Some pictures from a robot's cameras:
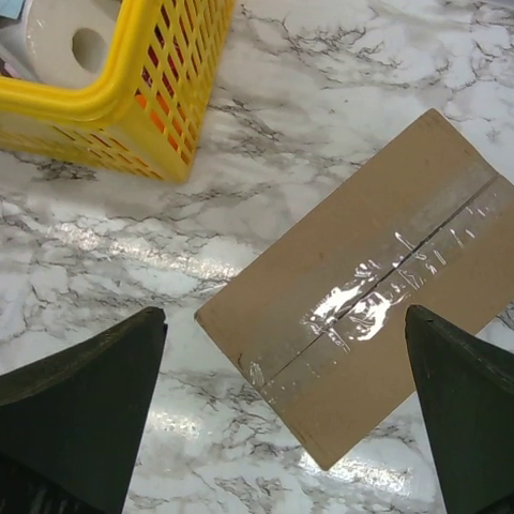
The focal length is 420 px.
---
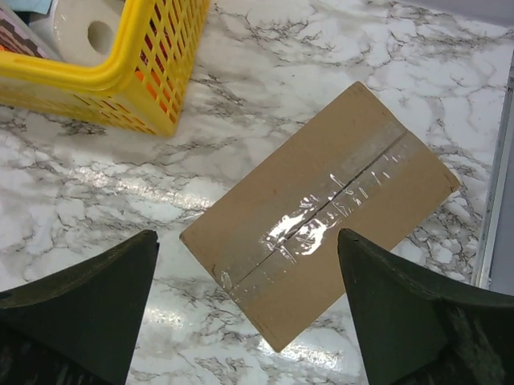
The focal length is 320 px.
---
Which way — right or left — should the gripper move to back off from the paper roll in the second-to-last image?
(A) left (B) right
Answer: B
